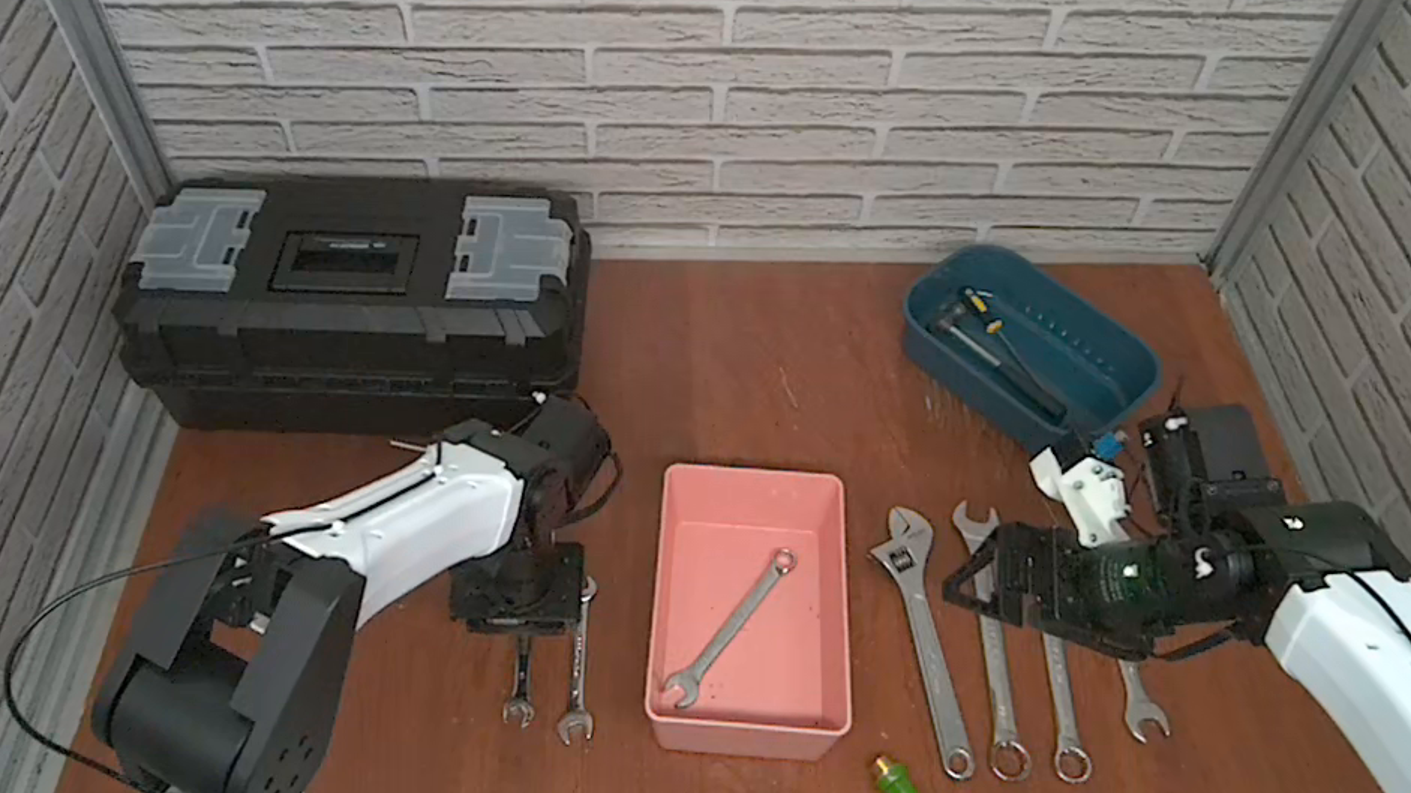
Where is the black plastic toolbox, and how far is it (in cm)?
(474, 305), 96.1 cm
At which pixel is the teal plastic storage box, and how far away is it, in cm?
(1060, 377), 114.2 cm
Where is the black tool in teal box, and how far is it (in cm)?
(970, 314), 117.0 cm
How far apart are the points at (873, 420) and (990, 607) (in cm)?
38.5
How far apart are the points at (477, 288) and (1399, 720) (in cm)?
72.5
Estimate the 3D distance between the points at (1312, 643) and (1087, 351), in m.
0.61
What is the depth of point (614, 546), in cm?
99.7
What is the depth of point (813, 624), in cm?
94.7
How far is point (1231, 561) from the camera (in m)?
0.58
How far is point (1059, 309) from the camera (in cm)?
111.7
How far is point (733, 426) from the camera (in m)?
1.09
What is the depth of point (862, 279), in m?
1.22
